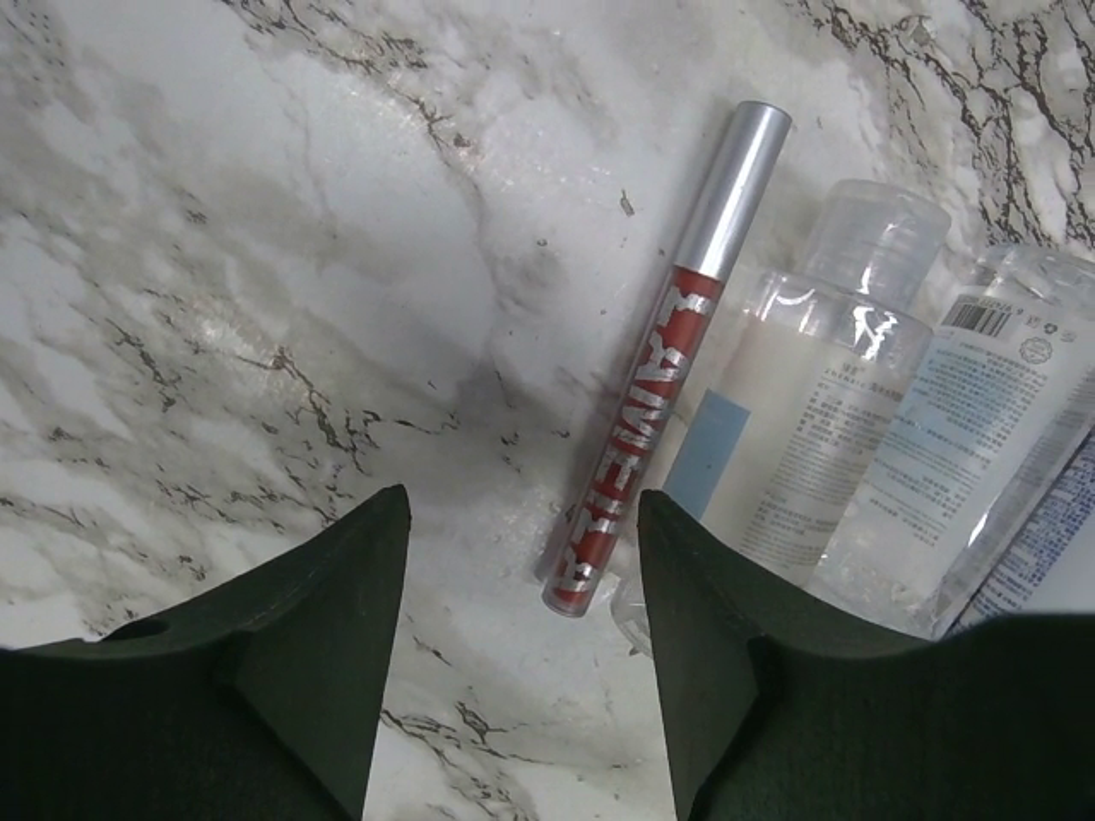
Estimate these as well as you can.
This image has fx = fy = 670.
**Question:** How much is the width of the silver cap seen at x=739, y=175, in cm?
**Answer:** The silver cap seen at x=739, y=175 is approximately 1.3 cm in width.

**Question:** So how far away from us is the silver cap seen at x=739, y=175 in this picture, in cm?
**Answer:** The estimated depth of the silver cap seen at x=739, y=175 from the camera is 15.5 cm.

